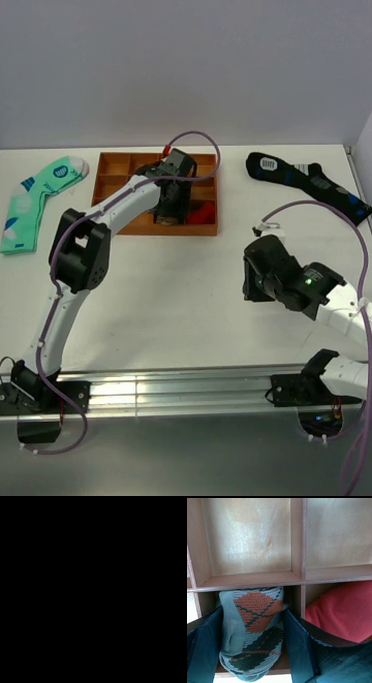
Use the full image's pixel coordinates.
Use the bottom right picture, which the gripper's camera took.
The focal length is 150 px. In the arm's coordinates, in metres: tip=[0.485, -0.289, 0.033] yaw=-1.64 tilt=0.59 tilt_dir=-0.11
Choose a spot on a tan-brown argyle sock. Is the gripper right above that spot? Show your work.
Tan-brown argyle sock: pixel (254, 625)
Spot straight below the gripper: (254, 609)
Error right in the image ≈ 0.000 m
Error up in the image ≈ 0.002 m
Image right, in the arm's axes = (cos(yaw), sin(yaw)) = (cos(-1.64), sin(-1.64)) = (-0.069, -0.998)
Image up, in the arm's axes = (-sin(yaw), cos(yaw)) = (0.998, -0.069)
Move = error right × image right + error up × image up = 0.000 × (-0.069, -0.998) + 0.002 × (0.998, -0.069) = (0.002, 0.000) m
Goal = tip + move = (0.485, -0.289) + (0.002, 0.000) = (0.487, -0.289) m
Distance to move = √(0.002² + 0.000²) = 0.002 m
Lined up (within 0.02 m)? 0.002 < 0.02, so yes
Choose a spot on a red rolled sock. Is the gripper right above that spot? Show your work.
Red rolled sock: pixel (346, 609)
Spot straight below the gripper: (254, 609)
Error right in the image ≈ 0.082 m
Error up in the image ≈ 0.008 m
Image right, in the arm's axes = (cos(yaw), sin(yaw)) = (cos(-1.64), sin(-1.64)) = (-0.069, -0.998)
Image up, in the arm's axes = (-sin(yaw), cos(yaw)) = (0.998, -0.069)
Move = error right × image right + error up × image up = 0.082 × (-0.069, -0.998) + 0.008 × (0.998, -0.069) = (0.002, -0.082) m
Goal = tip + move = (0.485, -0.289) + (0.002, -0.082) = (0.487, -0.371) m
Distance to move = √(0.002² + (-0.082)²) = 0.082 m
Lined up (within 0.02 m)? 0.082 ≥ 0.02, so no
